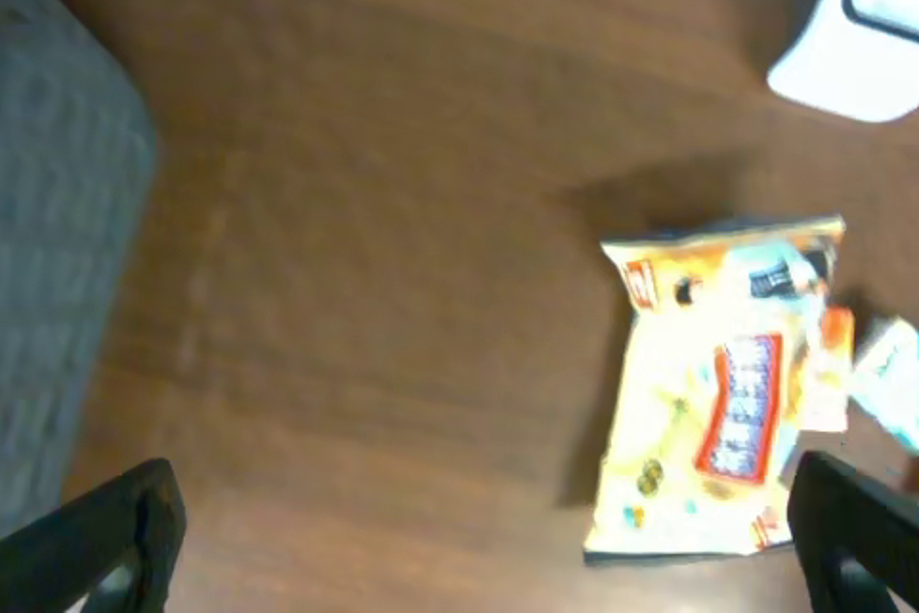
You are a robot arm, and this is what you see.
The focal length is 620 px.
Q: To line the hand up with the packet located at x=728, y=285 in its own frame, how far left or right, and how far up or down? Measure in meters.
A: Move 0.131m to the right and 0.086m down.
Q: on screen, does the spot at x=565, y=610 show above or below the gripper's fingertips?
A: The spot at x=565, y=610 appears below the gripper's fingertips in the image.
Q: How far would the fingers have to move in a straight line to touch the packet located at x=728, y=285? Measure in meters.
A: Distance is 0.281m.
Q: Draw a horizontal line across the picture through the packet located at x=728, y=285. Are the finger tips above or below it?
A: In the picture, the finger tips are below the packet located at x=728, y=285.
